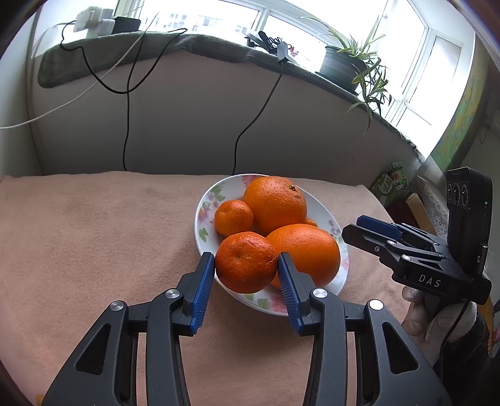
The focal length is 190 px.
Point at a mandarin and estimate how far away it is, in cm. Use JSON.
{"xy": [246, 261], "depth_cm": 10.9}
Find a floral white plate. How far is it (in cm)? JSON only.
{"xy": [201, 231], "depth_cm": 17.0}
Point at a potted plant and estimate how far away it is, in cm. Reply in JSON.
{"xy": [347, 67], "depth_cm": 36.4}
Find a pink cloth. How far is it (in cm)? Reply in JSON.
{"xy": [93, 237], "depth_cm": 15.1}
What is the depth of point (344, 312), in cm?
6.3
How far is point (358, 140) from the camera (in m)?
0.511
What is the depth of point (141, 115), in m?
0.286
